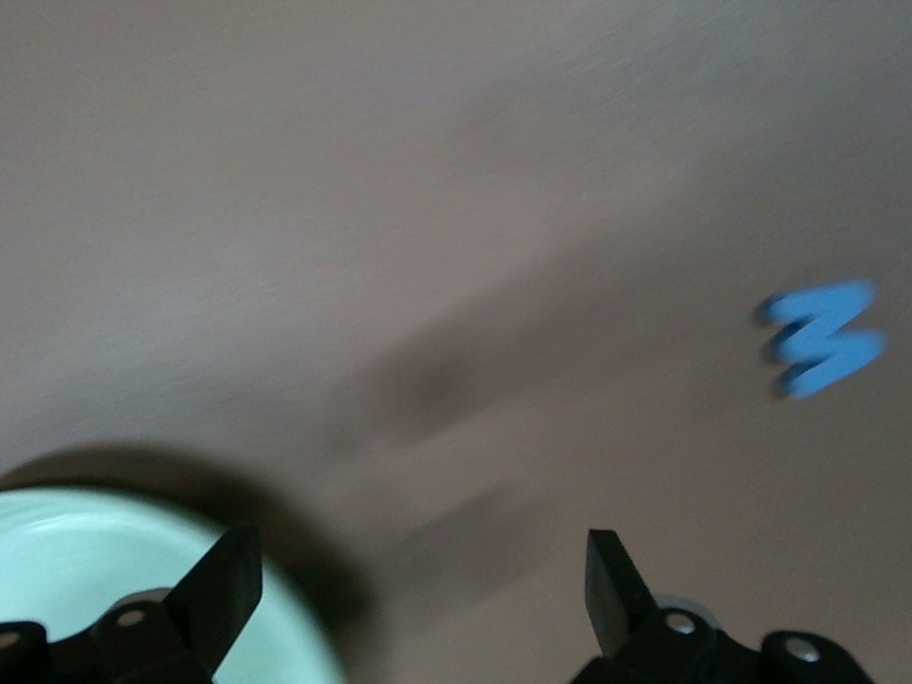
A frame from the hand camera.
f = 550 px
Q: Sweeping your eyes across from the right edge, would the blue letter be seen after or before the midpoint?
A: Before.
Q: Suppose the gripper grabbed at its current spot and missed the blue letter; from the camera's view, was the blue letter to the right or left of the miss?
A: Right.
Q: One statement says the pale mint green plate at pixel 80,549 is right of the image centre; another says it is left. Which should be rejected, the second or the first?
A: The first.
